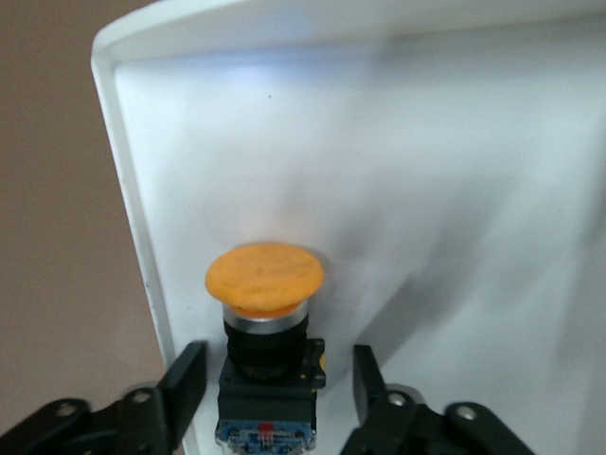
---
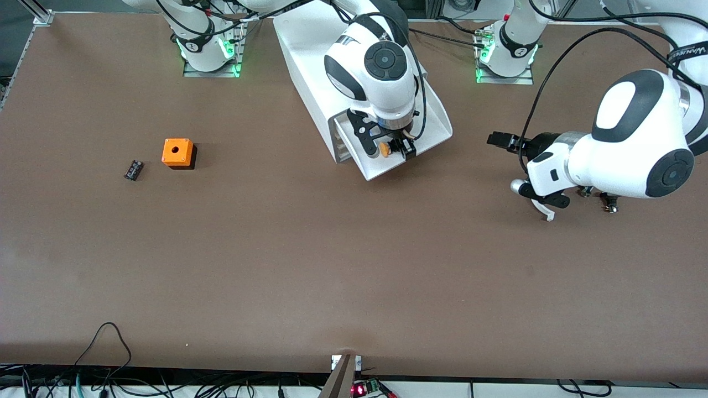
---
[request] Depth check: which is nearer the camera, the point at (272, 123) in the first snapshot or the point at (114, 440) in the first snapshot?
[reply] point at (114, 440) in the first snapshot
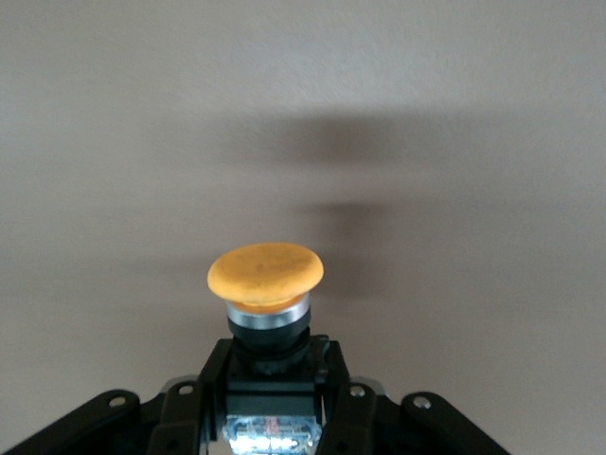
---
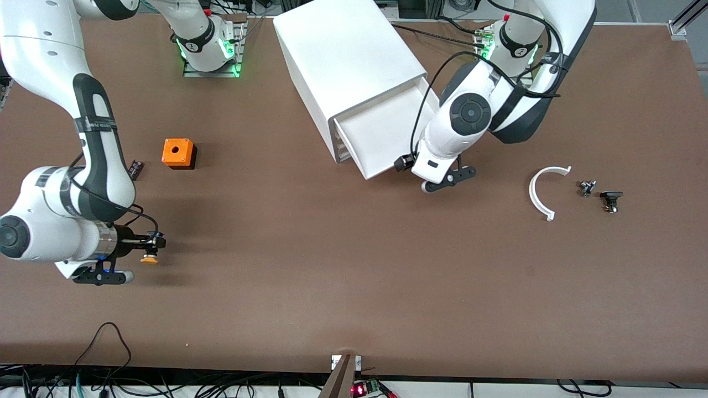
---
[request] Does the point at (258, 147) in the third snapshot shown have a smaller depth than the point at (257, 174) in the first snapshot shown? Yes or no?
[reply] No.
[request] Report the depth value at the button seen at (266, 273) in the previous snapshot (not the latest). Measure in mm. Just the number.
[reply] 125
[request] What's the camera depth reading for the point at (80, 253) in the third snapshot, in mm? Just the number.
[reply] 269
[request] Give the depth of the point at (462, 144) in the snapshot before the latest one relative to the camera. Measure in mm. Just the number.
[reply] 223
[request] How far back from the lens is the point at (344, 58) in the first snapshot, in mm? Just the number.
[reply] 117
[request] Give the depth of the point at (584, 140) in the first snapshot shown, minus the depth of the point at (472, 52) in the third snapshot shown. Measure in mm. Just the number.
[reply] -88
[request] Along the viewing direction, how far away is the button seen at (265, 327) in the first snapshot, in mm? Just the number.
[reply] 124
